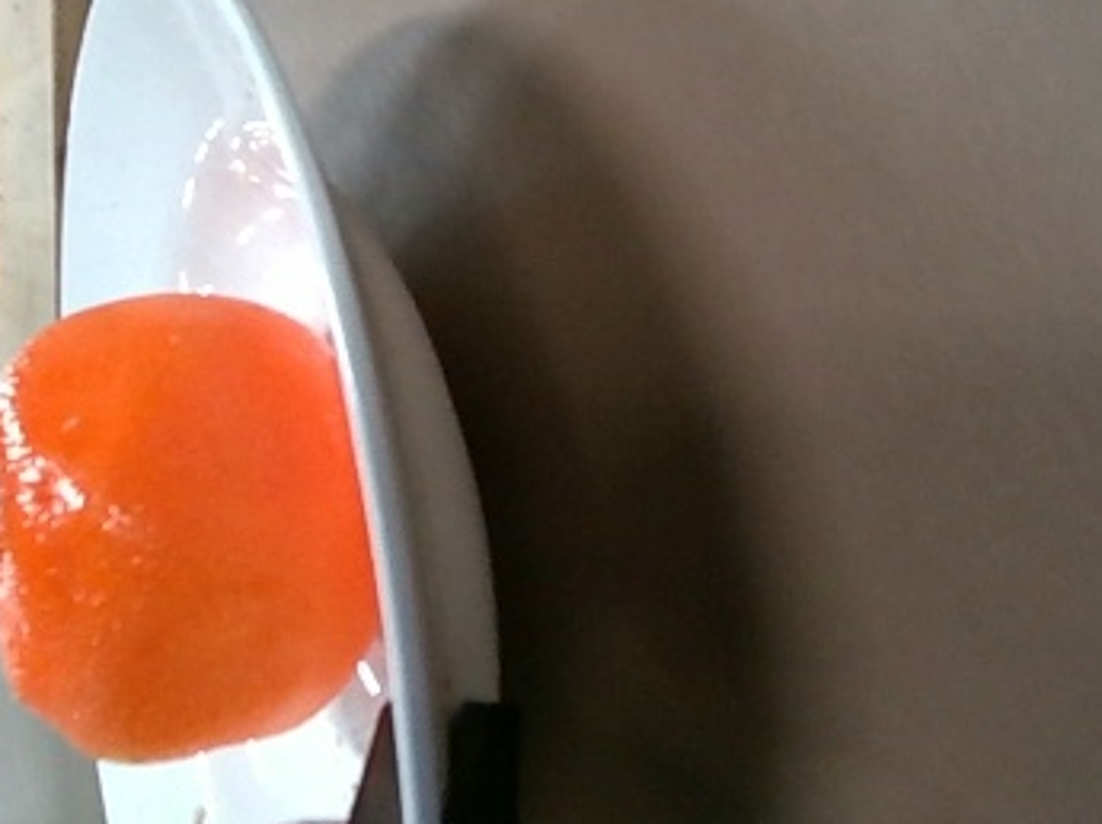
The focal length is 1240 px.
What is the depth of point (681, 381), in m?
0.152
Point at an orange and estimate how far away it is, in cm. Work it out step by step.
Location: (180, 566)
Edges: (131, 302), (209, 746)
Size in pixels = sqrt((209 - 131)^2 + (746 - 302)^2) = 451 px
Real size ≈ 6.7 cm
Depth = focal length * real size / size in pixels = 1240 * 6.7 / 451 = 18.4 cm
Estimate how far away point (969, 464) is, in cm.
11.3
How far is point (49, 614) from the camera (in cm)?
16.9
